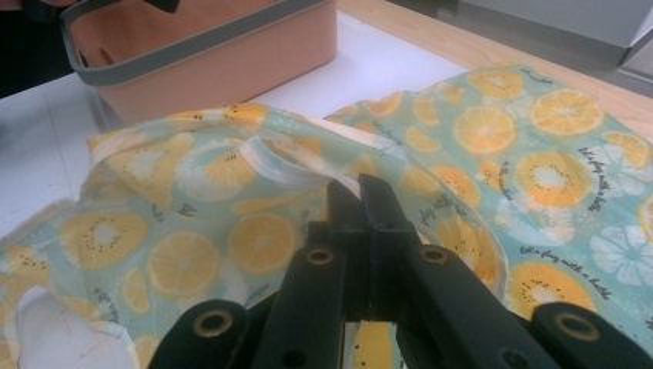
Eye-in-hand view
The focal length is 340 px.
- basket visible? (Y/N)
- Y.
